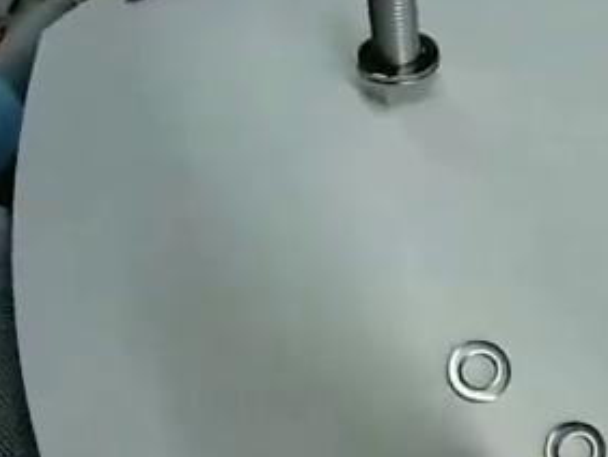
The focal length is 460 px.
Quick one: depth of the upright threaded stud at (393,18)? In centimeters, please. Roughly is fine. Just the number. 16
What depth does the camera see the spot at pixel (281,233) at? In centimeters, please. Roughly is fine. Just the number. 17
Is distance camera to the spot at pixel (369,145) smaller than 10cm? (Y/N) N
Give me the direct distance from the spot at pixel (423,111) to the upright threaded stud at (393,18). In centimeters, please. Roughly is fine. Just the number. 4
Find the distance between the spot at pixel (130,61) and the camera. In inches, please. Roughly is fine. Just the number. 11
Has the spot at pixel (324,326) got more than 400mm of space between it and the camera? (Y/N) N
